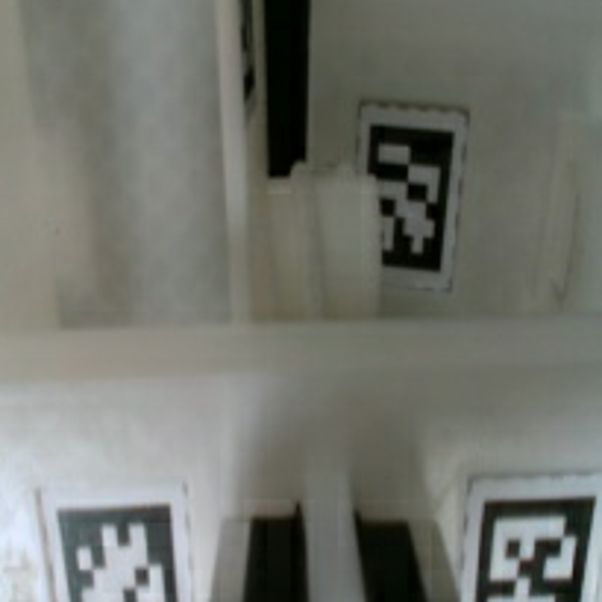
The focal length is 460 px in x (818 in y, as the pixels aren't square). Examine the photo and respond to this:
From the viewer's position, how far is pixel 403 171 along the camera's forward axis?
112mm

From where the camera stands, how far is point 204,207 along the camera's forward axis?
0.127 meters

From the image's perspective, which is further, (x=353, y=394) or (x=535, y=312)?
(x=535, y=312)

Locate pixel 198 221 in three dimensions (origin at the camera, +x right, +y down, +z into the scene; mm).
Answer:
(-28, -12, 128)

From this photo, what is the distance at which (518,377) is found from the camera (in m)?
0.071

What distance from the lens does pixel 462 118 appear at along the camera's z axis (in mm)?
109

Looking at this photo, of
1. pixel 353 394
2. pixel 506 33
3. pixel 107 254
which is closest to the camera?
pixel 353 394

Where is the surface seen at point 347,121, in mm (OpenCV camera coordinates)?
(11, -24, 110)

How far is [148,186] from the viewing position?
4.98 inches

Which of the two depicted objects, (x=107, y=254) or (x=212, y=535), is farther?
(x=107, y=254)

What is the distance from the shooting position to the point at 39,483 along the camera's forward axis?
73 mm

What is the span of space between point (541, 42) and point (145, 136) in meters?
0.098

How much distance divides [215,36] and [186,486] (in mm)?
71

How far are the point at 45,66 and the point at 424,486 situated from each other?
0.110 m

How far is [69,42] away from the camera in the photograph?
0.392 ft

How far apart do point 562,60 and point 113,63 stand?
0.358 ft

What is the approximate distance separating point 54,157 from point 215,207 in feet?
0.143

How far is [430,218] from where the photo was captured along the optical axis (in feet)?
0.373

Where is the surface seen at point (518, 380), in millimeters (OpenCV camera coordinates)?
(33, 7, 71)

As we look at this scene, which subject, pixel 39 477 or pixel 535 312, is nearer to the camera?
pixel 39 477

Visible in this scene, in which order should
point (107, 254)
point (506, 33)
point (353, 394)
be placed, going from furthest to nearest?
point (107, 254) > point (506, 33) > point (353, 394)

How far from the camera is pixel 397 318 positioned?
0.119 metres
